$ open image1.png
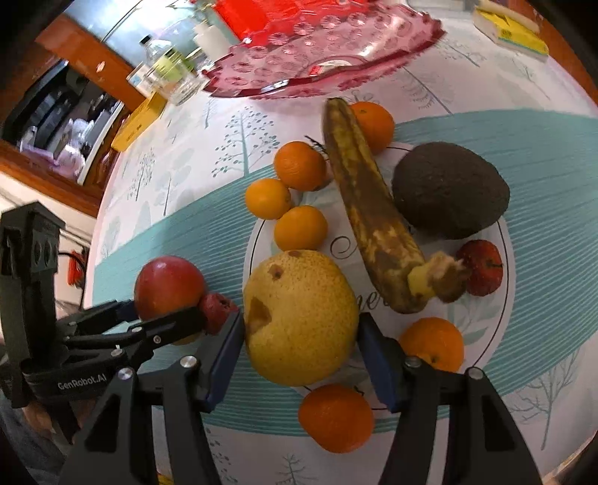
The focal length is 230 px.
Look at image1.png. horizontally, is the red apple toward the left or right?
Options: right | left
left
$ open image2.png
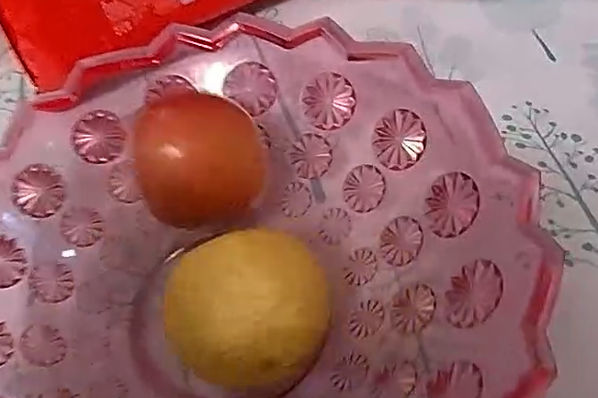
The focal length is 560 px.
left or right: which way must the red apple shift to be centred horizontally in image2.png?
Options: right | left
right
